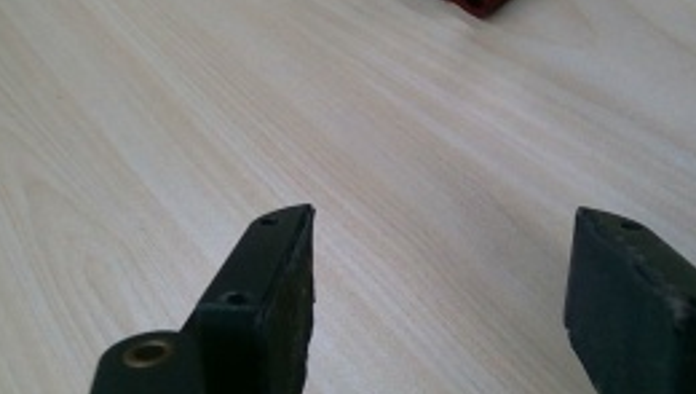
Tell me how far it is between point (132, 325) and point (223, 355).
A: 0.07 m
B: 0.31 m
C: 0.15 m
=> C: 0.15 m
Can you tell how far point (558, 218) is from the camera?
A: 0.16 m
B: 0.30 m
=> A: 0.16 m
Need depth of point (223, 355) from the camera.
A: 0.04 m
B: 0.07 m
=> B: 0.07 m
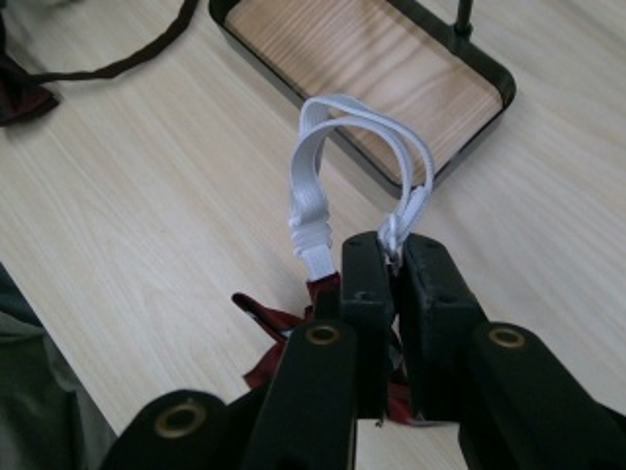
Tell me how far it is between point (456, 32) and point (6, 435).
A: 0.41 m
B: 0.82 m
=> A: 0.41 m
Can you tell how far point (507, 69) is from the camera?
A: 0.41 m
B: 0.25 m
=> B: 0.25 m
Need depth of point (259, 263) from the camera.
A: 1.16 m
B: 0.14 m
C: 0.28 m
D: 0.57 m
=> C: 0.28 m
